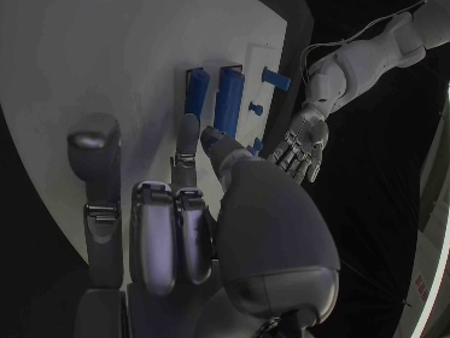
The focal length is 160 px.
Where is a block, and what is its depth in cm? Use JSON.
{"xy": [229, 97], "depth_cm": 14.5}
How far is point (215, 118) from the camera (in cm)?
16.1
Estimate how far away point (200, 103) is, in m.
0.123
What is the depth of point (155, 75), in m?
0.109
